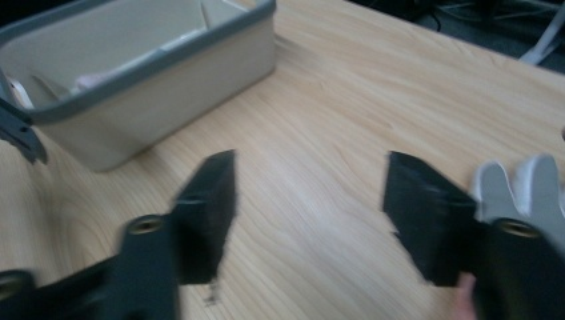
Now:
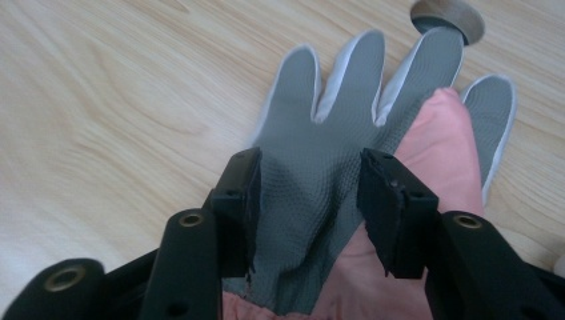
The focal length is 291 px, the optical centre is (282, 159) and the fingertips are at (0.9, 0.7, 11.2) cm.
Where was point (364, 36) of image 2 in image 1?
[540, 159]
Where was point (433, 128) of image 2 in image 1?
out of view
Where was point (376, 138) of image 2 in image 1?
out of view
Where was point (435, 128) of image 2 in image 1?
out of view
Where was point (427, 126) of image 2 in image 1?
out of view
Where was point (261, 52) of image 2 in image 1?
[450, 158]
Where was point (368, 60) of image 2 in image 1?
[547, 175]
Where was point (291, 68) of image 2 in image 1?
[489, 174]
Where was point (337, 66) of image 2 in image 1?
[520, 175]
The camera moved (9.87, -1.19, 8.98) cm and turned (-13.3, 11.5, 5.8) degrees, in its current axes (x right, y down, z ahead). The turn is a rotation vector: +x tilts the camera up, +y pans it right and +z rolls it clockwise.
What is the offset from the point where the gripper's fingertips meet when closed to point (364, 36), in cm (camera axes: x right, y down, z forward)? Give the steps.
In image 1: (540, 159)
Lens distortion: small
Corrected for the turn = (540, 159) rotated by (13.3, -11.5, -5.8) degrees = (453, 74)
Disparity in x = 453 - 364 = 89 px
Pixels from centre = 453 - 282 = 171 px
Depth = (focal length · move right - pixels from centre · move ahead) / disparity = (291 · 9.87 - 171 · 8.98) / 89 = (2872.17 - 1535.58) / 89 = 1336.59 / 89 = 15.0 cm
Right of the camera = (x - centre x) · depth / focal length = (364 - 282) · 15.0 / 291 = 4.2 cm
Down from the camera = (y - centre y) · depth / focal length = (36 - 159) · 15.0 / 291 = -6.3 cm
Offset = (right, down, depth) - fingertips = (4.2, -6.3, 15.0) - (0.9, 0.7, 11.2) = (3.3, -7.0, 3.8) cm
Would the fingertips close on that exact spot? no
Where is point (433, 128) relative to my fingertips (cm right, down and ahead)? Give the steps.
In image 1: out of view, so can't triangulate
Depth ≈ 11.7 cm
Right of the camera = (x - centre x) · depth / focal length = (433 - 282) · 11.7 / 291 = 6.1 cm
Down from the camera = (y - centre y) · depth / focal length = (128 - 159) · 11.7 / 291 = -1.2 cm
Offset = (right, down, depth) - fingertips = (6.1, -1.2, 11.7) - (0.9, 0.7, 11.2) = (5.2, -1.9, 0.5) cm
Would the fingertips close on that exact spot? no
